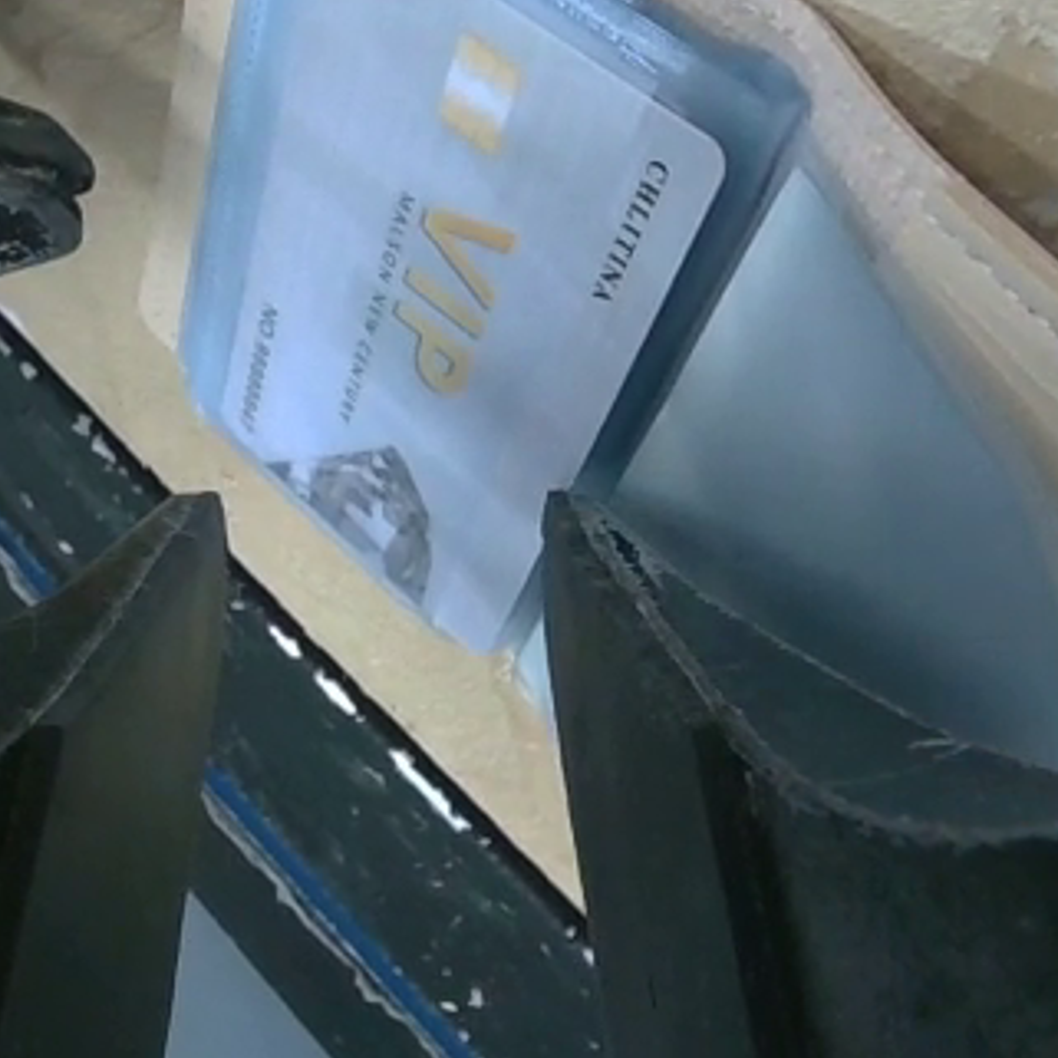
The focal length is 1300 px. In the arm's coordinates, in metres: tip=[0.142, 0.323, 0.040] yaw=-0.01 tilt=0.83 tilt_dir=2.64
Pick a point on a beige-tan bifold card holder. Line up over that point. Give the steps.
Beige-tan bifold card holder: pixel (542, 205)
Going straight down, the gripper lands at: (468, 465)
Gap right in the picture ~ 0.011 m
Gap up in the picture ~ 0.038 m
Picture right, in the arm's axes = (cos(yaw), sin(yaw)) = (cos(-0.01), sin(-0.01)) = (1.000, -0.010)
Picture up, in the arm's axes = (-sin(yaw), cos(yaw)) = (0.010, 1.000)
Move = gap right * picture right + gap up * picture up = 0.011 * (1.000, -0.010) + 0.038 * (0.010, 1.000) = (0.011, 0.038) m
Target = tip + move = (0.142, 0.323) + (0.011, 0.038) = (0.153, 0.361) m
Length of the move = sqrt(0.011**2 + 0.038**2) = 0.040 m
Lined up to begin with (within 0.02 m)? 0.040 >= 0.02, so no
